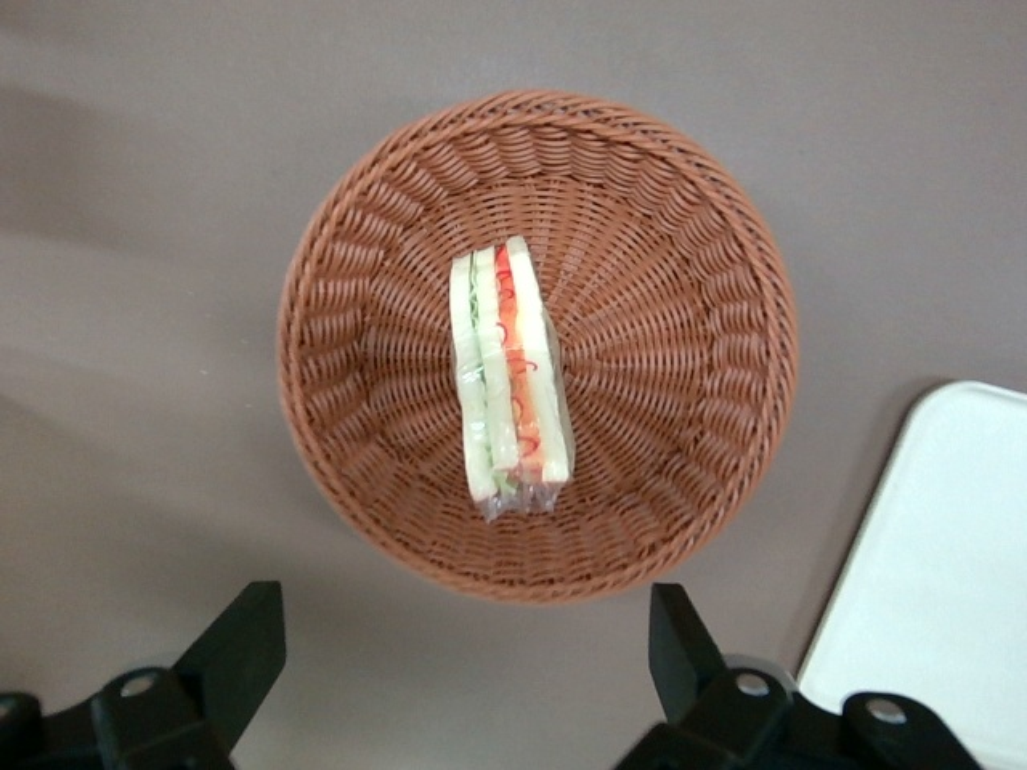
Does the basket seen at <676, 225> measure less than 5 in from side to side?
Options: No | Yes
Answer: No
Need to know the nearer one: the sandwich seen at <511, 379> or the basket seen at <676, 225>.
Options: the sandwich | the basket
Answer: the sandwich
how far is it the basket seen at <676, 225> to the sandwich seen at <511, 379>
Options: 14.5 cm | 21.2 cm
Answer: 14.5 cm
